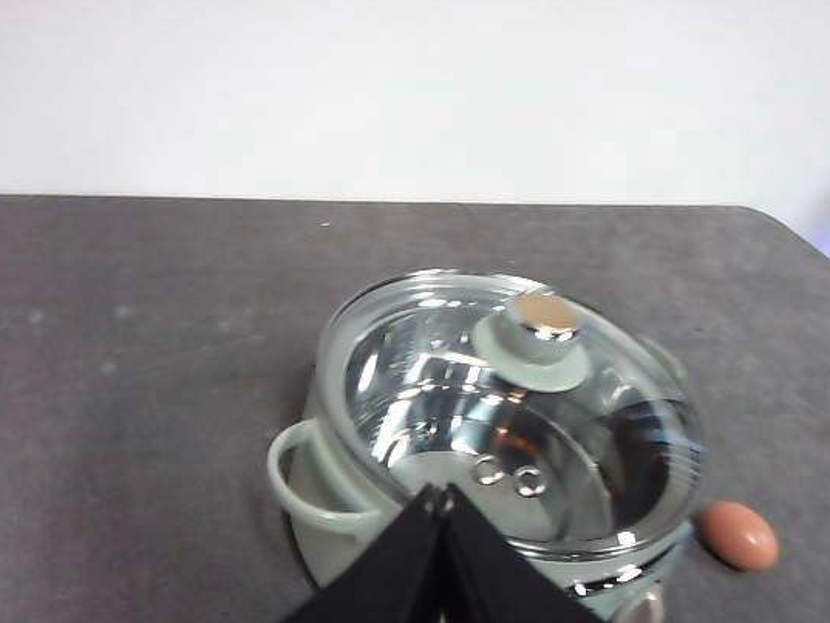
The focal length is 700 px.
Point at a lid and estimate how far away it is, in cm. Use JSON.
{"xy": [419, 345], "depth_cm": 48.7}
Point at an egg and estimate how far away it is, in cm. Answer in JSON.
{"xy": [739, 535], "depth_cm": 52.6}
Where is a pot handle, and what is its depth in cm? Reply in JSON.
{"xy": [360, 526], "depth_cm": 34.4}
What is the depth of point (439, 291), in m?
0.482
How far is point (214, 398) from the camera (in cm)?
54.8
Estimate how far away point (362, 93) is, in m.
0.774
